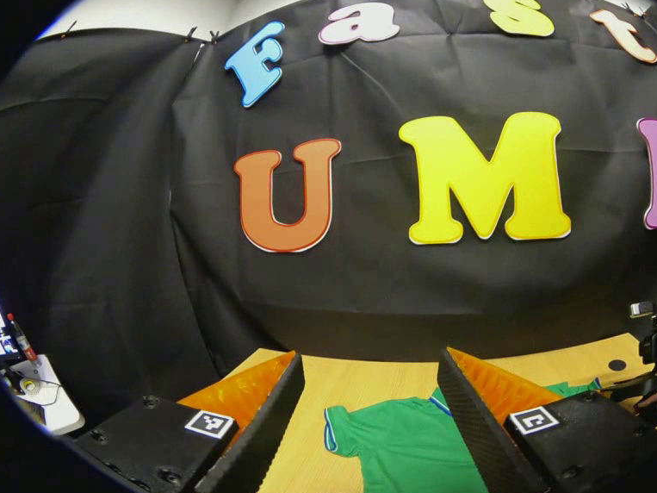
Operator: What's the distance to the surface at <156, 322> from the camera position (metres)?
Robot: 0.708 metres
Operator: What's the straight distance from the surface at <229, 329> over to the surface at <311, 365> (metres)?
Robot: 0.316 metres
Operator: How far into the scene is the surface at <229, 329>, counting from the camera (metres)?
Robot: 0.814 metres
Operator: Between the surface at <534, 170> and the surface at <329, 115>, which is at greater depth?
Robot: the surface at <329, 115>
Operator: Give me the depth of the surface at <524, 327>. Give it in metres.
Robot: 0.482 metres
